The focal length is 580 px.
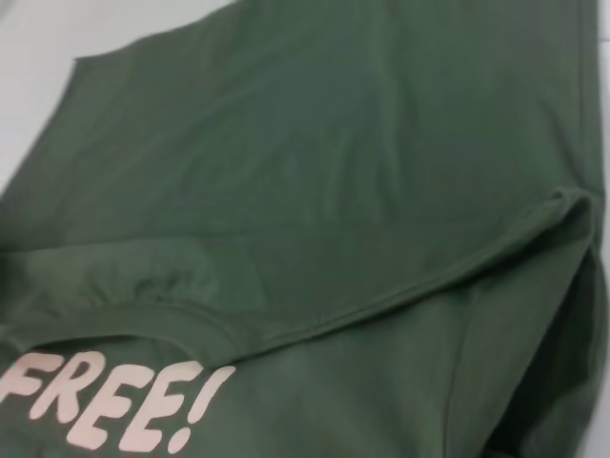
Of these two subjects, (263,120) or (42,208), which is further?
(42,208)

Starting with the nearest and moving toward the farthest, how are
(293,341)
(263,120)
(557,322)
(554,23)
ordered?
1. (557,322)
2. (293,341)
3. (554,23)
4. (263,120)

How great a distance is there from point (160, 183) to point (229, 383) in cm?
19.8

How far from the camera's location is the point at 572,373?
0.786ft

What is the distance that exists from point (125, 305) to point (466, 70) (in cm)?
26.7

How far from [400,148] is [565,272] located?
0.13m

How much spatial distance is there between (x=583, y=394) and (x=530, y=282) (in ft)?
0.18

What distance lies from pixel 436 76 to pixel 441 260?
0.459ft

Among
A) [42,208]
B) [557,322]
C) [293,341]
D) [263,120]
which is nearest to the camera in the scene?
[557,322]

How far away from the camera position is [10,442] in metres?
0.36

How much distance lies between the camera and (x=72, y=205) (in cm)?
48.7

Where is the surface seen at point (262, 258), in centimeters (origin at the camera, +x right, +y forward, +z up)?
(-2.9, 34.8, -1.6)

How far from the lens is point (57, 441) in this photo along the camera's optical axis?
0.34 metres

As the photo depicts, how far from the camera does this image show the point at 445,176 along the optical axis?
1.064 ft

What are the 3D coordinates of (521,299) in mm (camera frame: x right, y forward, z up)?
(96, 265, -31)

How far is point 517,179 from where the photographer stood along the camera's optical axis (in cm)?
30.3

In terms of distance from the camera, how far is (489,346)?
0.26 m

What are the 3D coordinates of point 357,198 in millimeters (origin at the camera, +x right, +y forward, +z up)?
(28, 345, 19)

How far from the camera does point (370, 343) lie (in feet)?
0.94

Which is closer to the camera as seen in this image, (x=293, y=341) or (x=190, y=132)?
(x=293, y=341)

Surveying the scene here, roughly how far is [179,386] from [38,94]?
0.47 m

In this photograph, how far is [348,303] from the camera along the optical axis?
0.30 meters

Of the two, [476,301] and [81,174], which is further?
[81,174]
